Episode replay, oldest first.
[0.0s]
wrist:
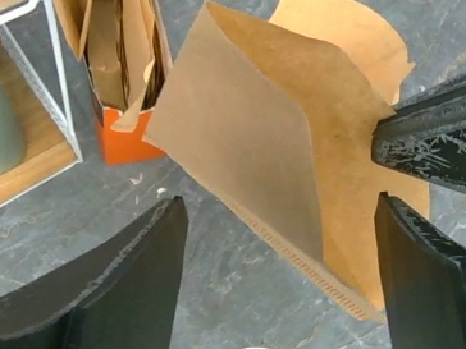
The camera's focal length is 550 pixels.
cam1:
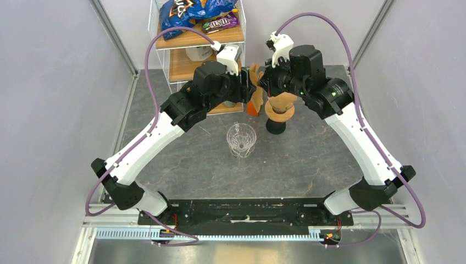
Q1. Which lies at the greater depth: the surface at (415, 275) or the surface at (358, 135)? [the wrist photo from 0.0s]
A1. surface at (358, 135)

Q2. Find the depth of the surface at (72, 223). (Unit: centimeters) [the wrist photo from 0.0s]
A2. 50.4

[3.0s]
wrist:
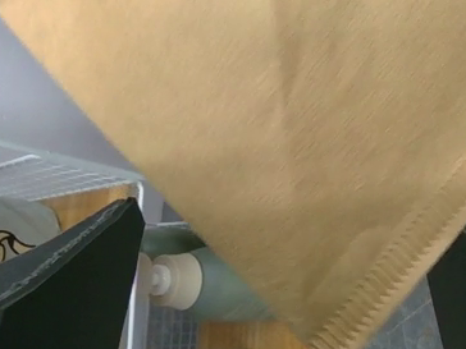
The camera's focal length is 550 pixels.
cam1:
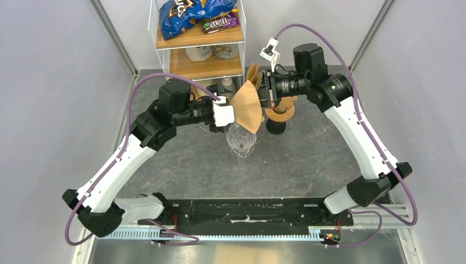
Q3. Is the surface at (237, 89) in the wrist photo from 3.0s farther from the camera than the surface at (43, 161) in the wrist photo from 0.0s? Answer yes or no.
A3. no

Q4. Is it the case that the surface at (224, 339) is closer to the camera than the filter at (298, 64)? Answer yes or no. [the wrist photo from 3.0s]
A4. no

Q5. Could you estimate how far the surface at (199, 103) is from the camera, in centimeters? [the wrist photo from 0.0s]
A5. 13.9

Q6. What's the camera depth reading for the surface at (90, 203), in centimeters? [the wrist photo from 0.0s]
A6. 51.1

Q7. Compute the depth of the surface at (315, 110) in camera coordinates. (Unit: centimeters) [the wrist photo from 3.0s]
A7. 11.5

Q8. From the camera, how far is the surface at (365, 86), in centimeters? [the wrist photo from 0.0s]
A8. 13.5

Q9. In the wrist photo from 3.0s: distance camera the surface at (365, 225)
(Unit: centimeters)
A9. 11.9

